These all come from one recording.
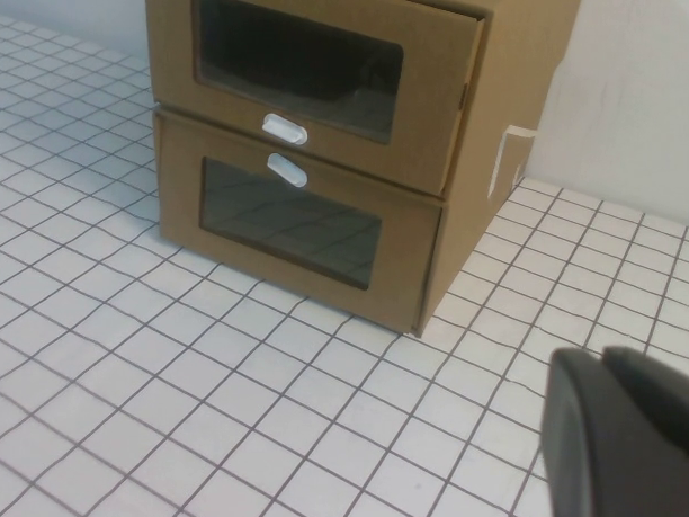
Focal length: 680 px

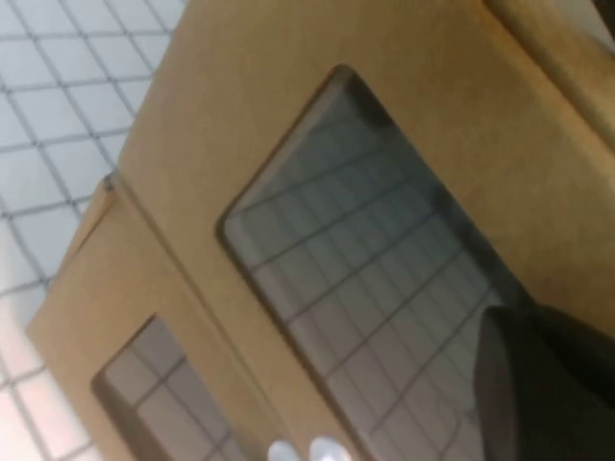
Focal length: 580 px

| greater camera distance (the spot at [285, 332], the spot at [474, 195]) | the spot at [285, 332] |
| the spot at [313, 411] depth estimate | 18 centimetres |
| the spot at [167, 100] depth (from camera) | 18 centimetres |
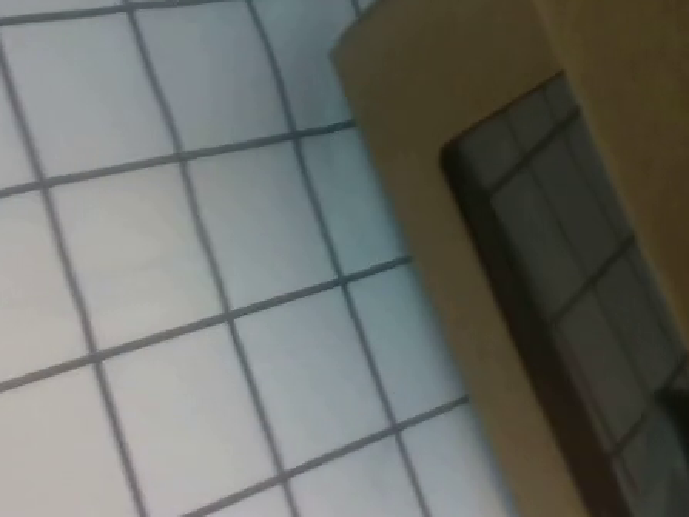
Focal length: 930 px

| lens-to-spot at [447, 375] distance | 31 centimetres |
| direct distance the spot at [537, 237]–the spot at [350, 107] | 8 centimetres |
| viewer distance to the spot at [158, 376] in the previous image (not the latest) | 25 centimetres |
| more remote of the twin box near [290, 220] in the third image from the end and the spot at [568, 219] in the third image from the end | the spot at [568, 219] in the third image from the end |
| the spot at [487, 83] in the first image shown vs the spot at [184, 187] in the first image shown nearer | the spot at [487, 83] in the first image shown |
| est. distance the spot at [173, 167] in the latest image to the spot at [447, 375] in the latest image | 11 centimetres |
